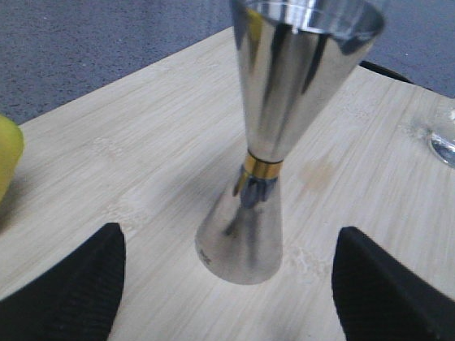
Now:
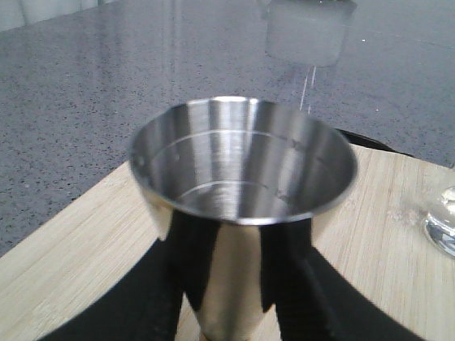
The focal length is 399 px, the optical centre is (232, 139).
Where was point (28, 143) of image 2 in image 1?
[85, 34]
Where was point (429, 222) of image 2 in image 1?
[435, 141]
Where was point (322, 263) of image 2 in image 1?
on the gripper
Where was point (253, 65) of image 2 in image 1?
hidden
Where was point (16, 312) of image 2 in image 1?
[81, 138]
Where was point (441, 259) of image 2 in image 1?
[439, 165]
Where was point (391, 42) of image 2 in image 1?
[433, 0]
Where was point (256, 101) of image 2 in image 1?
moved
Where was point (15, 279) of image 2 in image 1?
[79, 118]
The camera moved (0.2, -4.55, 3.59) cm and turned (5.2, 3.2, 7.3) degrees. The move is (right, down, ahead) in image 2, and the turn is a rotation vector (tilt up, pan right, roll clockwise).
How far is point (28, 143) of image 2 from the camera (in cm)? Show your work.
In image 1: (85, 34)
Lens distortion: small
Corrected for the turn = (85, 34) rotated by (-5.2, -3.2, -7.3) degrees = (52, 91)
Disparity in y = 91 − 143 = -52 px
Pixels from centre = 91 − 139 = -48 px
Depth = (focal length × move down − pixels from centre × move ahead) / disparity = (399 × (-4.55) − (-48) × 3.59) / (-52) = (-1815.45 − (-172.32)) / (-52) = -1643.13 / (-52) = 31.6 cm
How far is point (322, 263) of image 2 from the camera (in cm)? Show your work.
In image 1: it moves with the camera, so can't triangulate
Depth ≈ 9.0 cm
